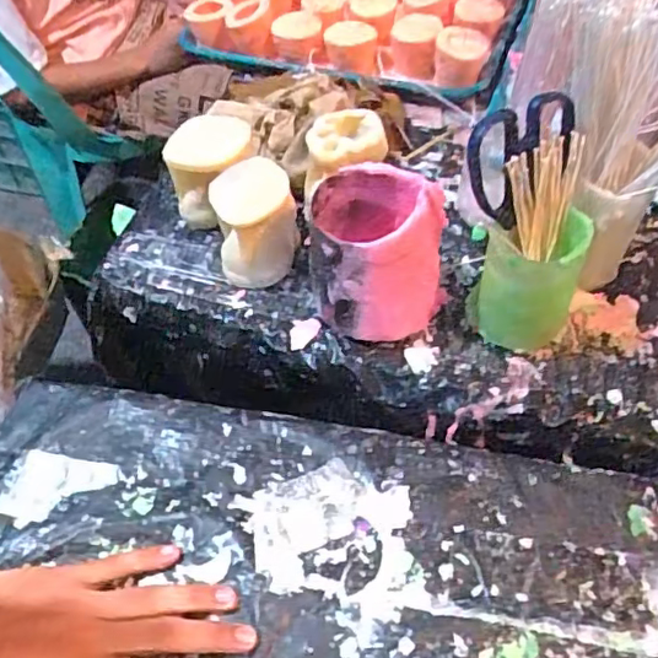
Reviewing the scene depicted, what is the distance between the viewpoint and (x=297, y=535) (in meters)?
0.452

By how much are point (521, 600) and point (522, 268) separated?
0.212m

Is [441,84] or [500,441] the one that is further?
[441,84]

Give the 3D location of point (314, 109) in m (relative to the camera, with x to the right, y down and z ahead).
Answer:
(-0.013, -0.196, 0.616)

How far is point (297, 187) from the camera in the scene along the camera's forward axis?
626mm

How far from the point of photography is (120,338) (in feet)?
1.982

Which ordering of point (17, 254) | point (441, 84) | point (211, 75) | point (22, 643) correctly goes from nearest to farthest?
point (22, 643)
point (441, 84)
point (17, 254)
point (211, 75)

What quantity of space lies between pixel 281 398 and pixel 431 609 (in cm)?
21.2

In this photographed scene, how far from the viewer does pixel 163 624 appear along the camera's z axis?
40.9 cm

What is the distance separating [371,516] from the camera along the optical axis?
458 millimetres

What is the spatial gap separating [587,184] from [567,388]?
5.85 inches

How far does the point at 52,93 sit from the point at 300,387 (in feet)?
2.303

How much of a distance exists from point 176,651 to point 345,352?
0.240 meters

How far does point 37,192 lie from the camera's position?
1.531m

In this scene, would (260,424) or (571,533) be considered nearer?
(571,533)

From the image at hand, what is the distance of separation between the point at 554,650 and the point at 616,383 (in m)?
0.200

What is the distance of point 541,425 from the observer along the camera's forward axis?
1.665 feet

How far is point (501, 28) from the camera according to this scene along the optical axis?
28.77 inches

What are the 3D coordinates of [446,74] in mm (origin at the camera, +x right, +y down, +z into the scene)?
(117, -255, 689)

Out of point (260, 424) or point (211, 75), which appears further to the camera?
point (211, 75)

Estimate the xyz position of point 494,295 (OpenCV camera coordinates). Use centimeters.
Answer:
(11.5, -2.4, 48.1)

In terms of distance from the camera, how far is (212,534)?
453 mm

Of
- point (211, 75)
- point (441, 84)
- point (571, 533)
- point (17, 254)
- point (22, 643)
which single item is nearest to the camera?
point (22, 643)
